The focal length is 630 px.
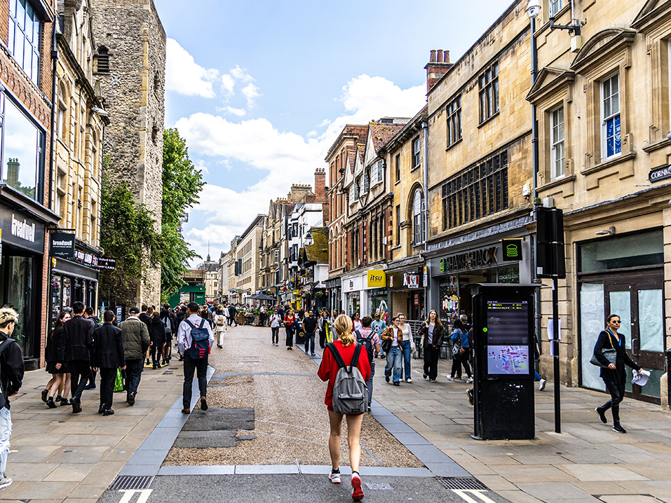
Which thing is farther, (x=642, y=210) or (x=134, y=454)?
(x=642, y=210)

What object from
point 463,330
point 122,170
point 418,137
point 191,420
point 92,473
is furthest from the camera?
point 122,170

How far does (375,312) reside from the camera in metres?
32.4

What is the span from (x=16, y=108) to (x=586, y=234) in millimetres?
14042

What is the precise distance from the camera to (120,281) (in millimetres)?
30202

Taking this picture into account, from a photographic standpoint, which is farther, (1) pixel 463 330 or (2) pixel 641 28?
(1) pixel 463 330

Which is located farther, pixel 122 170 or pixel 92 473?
pixel 122 170

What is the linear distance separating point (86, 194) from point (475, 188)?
15.0 metres

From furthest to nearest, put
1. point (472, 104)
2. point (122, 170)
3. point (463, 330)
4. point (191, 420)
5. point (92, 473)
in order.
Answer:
point (122, 170), point (472, 104), point (463, 330), point (191, 420), point (92, 473)

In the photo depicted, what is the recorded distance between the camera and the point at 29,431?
27.7 ft

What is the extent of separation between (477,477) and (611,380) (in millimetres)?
4027

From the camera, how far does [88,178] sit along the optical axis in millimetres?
25093

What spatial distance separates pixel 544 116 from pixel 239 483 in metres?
13.8

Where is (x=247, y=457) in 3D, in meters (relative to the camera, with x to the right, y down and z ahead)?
(-1.05, 2.46, 7.41)

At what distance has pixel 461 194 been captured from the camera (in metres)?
22.9

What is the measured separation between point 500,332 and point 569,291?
735 cm

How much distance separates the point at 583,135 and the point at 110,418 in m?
12.0

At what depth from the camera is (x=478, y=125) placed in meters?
21.4

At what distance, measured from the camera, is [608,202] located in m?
13.7

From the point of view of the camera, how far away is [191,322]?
33.9 feet

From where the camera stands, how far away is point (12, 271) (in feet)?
53.5

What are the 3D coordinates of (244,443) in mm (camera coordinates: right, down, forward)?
(-1193, 2518, 8129)

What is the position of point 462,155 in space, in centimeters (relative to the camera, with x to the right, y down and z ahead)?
(442, -338, 2276)
